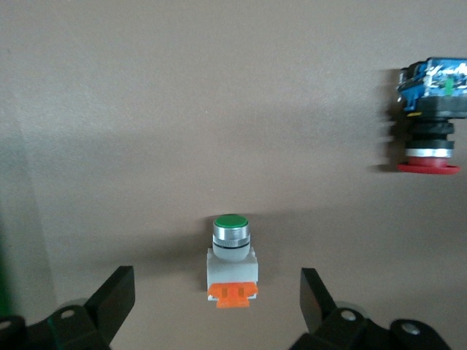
Q1. Looking at the image, how far left or right of the fingertips is the green-topped button at 232,220?
A1. right: 0.3 inches

Q2. Along the gripper's forward direction, how far do the fingertips have left to the green-topped button at 232,220?
a. 1.8 inches b. 1.1 inches
A2. a

Q3. Up-down offset from the TCP line to the green-topped button at 232,220, per the wrist camera?
a. down: 1.1 inches b. up: 1.1 inches
A3. b

